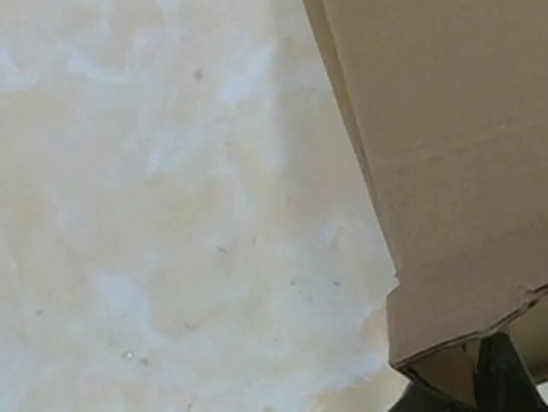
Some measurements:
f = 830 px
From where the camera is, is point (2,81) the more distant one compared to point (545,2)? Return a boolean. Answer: True
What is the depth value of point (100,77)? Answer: 25.9 cm.
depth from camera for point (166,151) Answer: 24.8 cm.
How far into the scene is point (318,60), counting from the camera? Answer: 24.2 cm.
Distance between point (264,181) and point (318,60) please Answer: 3.8 cm.
